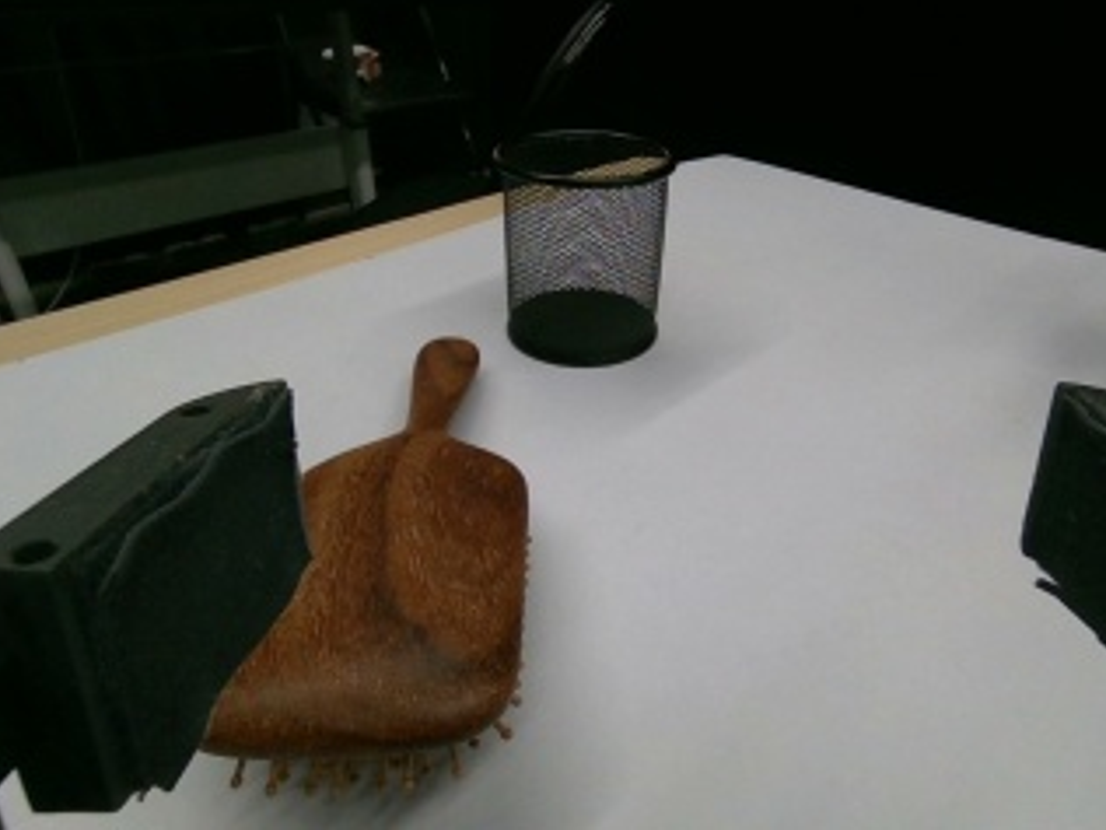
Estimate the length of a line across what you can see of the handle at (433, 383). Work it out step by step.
Physical size ≈ 2.4 cm
Endpoints: (413, 380), (468, 388)
Size in pixels = √((468 - 413)² + (388 - 380)²) = 56 px
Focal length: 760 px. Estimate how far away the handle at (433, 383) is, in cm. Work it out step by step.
Depth = focal length × physical size / size in pixels = 760 × 2.4 / 56 = 32.6 cm
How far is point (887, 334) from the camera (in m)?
0.438
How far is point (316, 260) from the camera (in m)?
0.540
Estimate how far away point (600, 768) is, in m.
0.211
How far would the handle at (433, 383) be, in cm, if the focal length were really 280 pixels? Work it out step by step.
Depth = focal length × physical size / size in pixels = 280 × 2.4 / 56 = 12.0 cm
